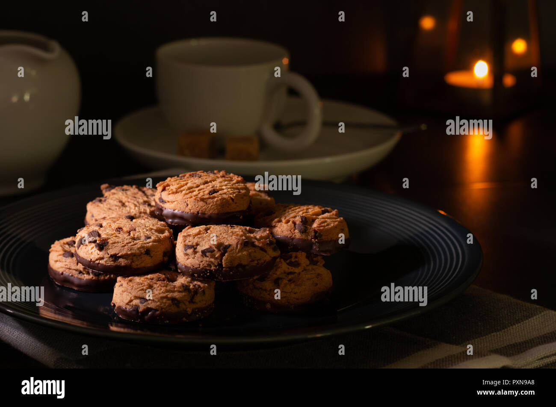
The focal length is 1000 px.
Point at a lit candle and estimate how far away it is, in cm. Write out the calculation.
Pixel: (477, 78)
Edge pixels: (444, 77), (515, 78)
Size in pixels = √((515 - 444)² + (78 - 77)²) = 71 px
Real size ≈ 4.5 cm
Distance = focal length · real size / size in pixels = 1000 · 4.5 / 71 = 63.4 cm
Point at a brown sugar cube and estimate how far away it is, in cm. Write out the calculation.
Pixel: (197, 145)
Edge pixels: (177, 144), (216, 145)
Size in pixels = √((216 - 177)² + (145 - 144)²) = 39 px
Real size ≈ 2.1 cm
Distance = focal length · real size / size in pixels = 1000 · 2.1 / 39 = 53.8 cm
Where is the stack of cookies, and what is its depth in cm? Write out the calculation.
Pixel: (199, 248)
Edge pixels: (50, 251), (346, 246)
Size in pixels = √((346 - 50)² + (251 - 246)²) = 296 px
Real size ≈ 12.1 cm
Distance = focal length · real size / size in pixels = 1000 · 12.1 / 296 = 40.9 cm
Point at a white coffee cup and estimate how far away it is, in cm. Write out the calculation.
Pixel: (231, 89)
Edge pixels: (156, 69), (321, 114)
Size in pixels = √((321 - 156)² + (114 - 69)²) = 171 px
Real size ≈ 9.7 cm
Distance = focal length · real size / size in pixels = 1000 · 9.7 / 171 = 56.7 cm
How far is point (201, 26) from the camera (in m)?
0.701
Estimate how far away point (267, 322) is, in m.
0.394
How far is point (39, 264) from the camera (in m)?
0.429
